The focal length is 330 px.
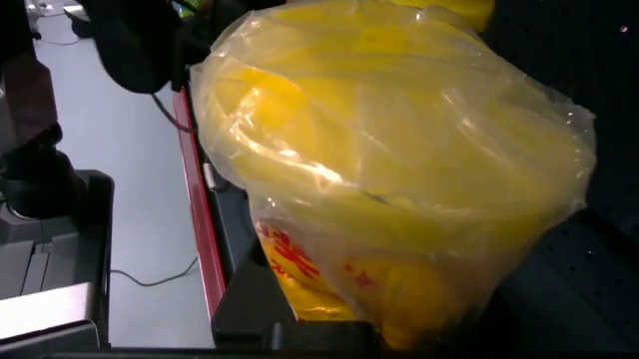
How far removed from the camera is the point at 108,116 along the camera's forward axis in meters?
1.909

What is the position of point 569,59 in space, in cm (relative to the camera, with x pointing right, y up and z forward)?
(22.0, 10.5, 28.2)

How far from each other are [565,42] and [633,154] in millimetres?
108

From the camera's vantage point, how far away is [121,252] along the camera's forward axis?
1333 mm

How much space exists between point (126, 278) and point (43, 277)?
38.98 inches

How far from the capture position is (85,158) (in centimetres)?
168.8

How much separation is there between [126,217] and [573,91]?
62.95 inches

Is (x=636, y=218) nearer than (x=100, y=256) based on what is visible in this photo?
Yes

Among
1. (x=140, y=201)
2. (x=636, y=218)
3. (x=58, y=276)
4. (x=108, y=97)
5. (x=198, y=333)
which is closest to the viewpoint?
(x=636, y=218)

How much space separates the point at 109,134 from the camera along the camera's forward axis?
1.802m

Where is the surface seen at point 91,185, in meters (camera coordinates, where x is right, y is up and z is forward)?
(-0.353, -0.010, 0.507)

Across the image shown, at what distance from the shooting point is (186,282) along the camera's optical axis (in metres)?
1.252

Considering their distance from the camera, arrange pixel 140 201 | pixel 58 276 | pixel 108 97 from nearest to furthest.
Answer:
pixel 58 276
pixel 140 201
pixel 108 97

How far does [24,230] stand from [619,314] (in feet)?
2.247

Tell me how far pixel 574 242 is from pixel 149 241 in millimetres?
1432

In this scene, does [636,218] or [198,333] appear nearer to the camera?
[636,218]

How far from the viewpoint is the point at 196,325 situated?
3.784 feet

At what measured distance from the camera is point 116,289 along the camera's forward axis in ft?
4.088

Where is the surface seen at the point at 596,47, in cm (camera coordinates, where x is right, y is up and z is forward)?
(22.7, 10.7, 26.3)

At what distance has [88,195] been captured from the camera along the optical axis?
494 millimetres

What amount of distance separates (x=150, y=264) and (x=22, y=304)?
984 mm

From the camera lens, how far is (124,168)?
64.24 inches

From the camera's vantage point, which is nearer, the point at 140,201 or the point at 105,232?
the point at 105,232
